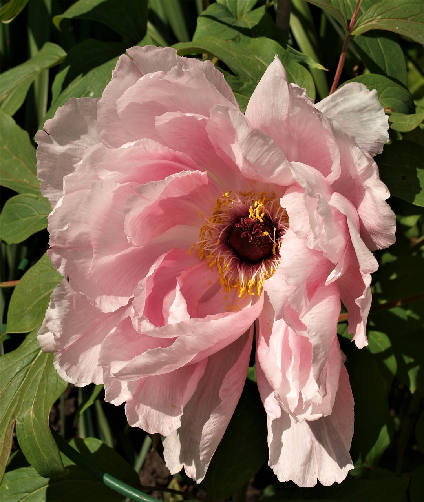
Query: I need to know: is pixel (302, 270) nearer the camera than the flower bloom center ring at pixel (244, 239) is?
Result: yes
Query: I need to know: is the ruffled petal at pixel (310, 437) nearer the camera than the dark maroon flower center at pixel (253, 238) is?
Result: yes
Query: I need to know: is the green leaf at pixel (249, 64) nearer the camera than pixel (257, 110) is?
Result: no
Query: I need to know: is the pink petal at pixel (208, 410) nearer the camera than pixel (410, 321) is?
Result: yes
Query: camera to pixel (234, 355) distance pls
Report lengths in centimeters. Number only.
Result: 30.4
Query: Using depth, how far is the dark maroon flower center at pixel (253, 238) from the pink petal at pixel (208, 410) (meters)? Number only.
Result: 0.078
